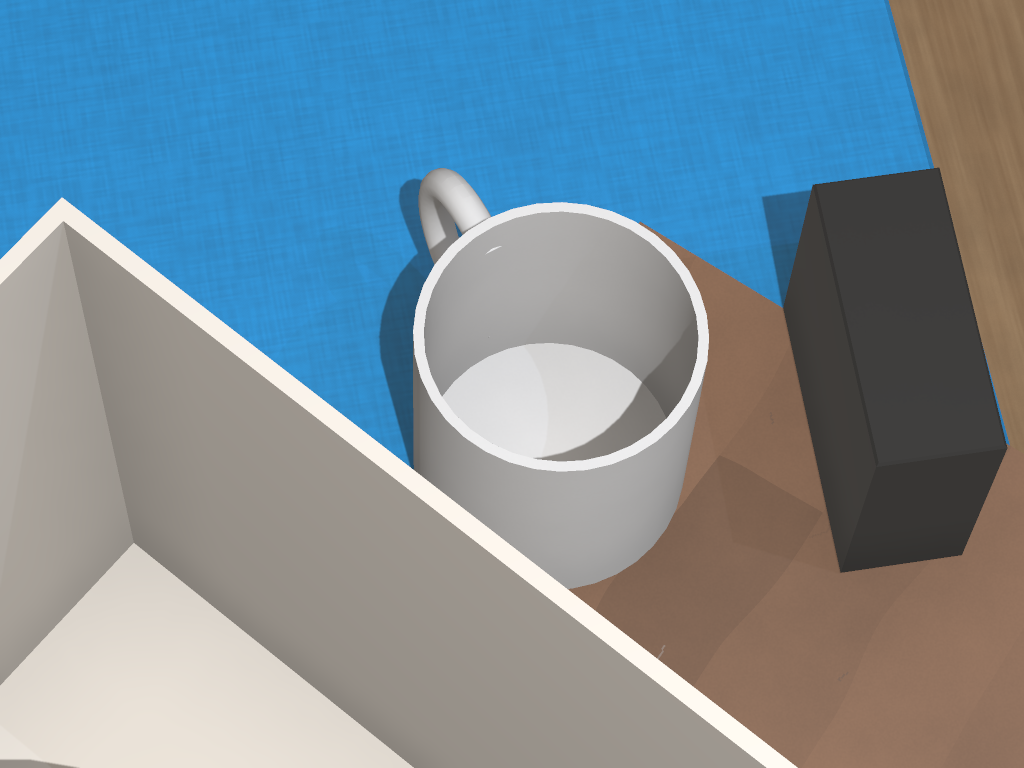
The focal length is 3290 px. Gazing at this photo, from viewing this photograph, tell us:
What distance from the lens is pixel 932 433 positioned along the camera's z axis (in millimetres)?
925

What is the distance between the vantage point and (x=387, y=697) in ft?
3.043

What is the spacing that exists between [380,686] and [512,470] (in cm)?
7.2

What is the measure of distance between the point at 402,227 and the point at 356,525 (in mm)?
238

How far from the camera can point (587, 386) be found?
40.07 inches

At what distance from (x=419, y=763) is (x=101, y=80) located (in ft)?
0.837

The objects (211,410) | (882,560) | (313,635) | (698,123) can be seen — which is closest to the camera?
(211,410)

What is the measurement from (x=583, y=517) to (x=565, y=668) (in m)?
0.153

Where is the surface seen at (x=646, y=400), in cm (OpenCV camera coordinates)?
(4.2, 0.5, 101.6)

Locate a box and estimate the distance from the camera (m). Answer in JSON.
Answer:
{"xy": [892, 370], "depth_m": 0.932}

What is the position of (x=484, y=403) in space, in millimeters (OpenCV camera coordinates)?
(-8, 6, 1014)

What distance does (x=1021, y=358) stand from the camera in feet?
6.686

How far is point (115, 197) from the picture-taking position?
1.044 meters

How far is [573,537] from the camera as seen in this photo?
3.134 ft

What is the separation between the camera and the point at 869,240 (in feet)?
3.113

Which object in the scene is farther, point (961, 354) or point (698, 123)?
point (698, 123)

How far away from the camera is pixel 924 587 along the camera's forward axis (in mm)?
998

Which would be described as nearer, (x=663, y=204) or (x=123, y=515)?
(x=123, y=515)
